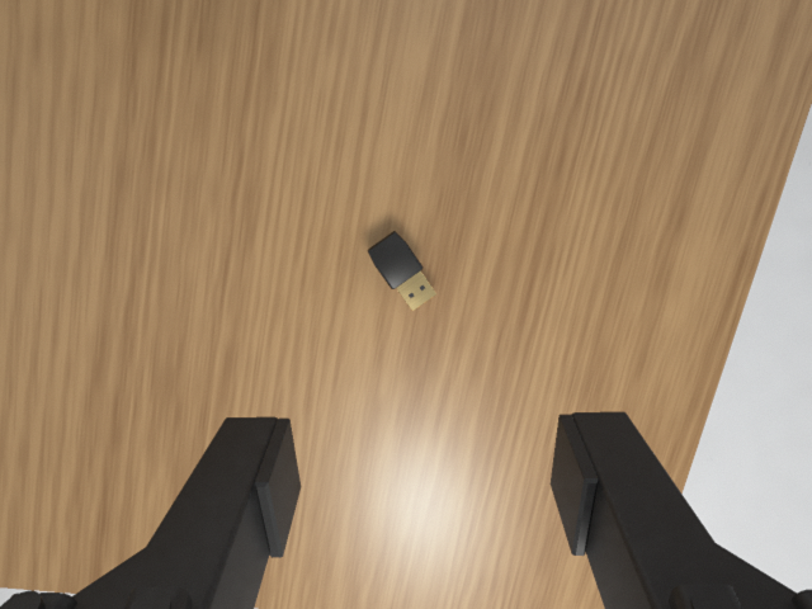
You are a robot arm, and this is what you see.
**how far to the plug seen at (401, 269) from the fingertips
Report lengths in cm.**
11.3

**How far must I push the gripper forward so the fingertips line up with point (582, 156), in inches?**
5.5

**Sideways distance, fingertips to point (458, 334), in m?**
right by 0.017

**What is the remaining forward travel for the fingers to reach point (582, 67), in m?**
0.146

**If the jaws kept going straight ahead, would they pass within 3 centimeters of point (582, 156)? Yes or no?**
No.

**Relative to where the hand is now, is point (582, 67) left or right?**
right

